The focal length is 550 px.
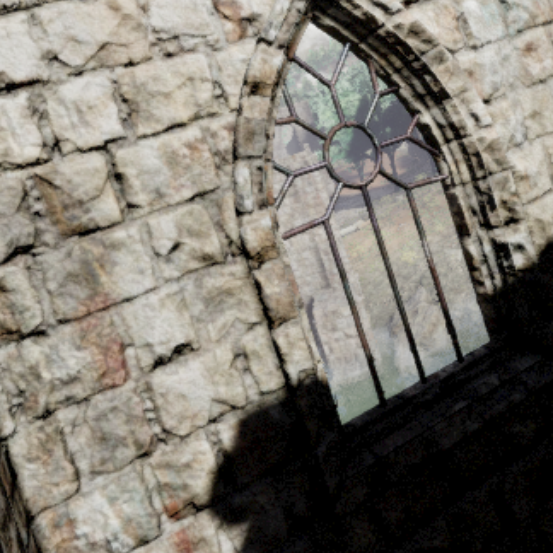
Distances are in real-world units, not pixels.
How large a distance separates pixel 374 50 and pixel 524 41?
4.32 feet

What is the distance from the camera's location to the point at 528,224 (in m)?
4.14

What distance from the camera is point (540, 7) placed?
4113 mm

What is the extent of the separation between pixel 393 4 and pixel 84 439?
3262 millimetres

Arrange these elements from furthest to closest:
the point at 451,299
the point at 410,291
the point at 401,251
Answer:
1. the point at 401,251
2. the point at 410,291
3. the point at 451,299

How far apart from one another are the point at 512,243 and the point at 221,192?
89.3 inches

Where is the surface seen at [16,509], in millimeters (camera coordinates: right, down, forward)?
(-1166, 1018, 2625)

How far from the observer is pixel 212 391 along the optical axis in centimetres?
324

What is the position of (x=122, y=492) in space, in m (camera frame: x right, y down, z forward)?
(-0.81, 1.11, 3.08)

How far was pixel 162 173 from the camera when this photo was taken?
3.03 meters

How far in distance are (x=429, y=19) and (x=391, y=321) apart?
23.8 m

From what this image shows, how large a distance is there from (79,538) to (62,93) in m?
2.30

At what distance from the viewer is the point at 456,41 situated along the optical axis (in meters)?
3.80

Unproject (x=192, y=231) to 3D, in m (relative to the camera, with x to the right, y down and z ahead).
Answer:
(-0.48, -0.28, 3.12)

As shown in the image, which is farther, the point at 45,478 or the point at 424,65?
the point at 424,65

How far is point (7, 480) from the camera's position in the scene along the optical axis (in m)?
2.64

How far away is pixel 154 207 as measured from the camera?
3027 mm

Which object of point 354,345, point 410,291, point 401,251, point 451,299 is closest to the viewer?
point 354,345

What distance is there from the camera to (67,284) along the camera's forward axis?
2.88 m

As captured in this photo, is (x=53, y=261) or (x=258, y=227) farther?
(x=258, y=227)

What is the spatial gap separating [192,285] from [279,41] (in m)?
1.59

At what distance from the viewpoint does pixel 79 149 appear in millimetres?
2845

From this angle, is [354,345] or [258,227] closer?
[258,227]
